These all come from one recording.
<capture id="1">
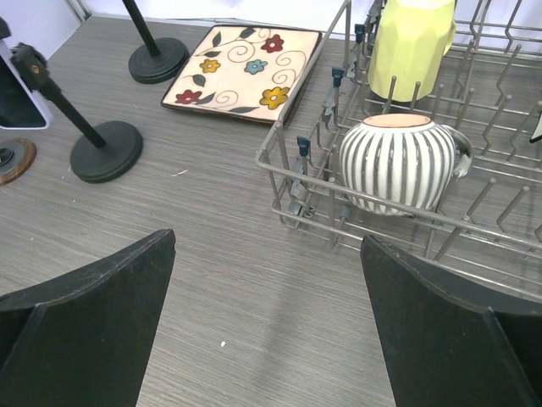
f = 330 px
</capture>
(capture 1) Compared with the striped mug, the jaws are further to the left in the image.
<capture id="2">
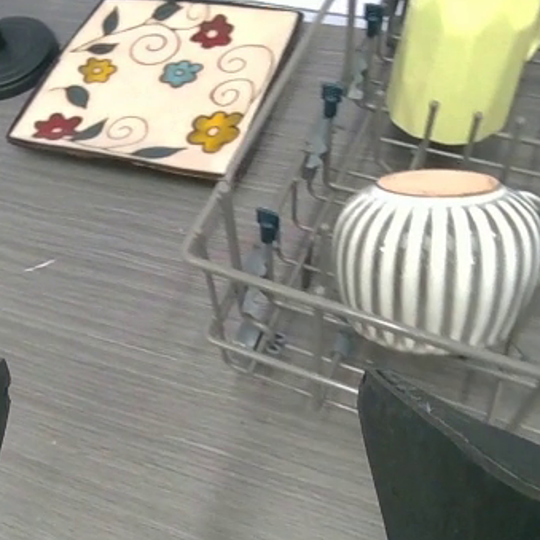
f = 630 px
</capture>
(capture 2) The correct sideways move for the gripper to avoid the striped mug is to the left.
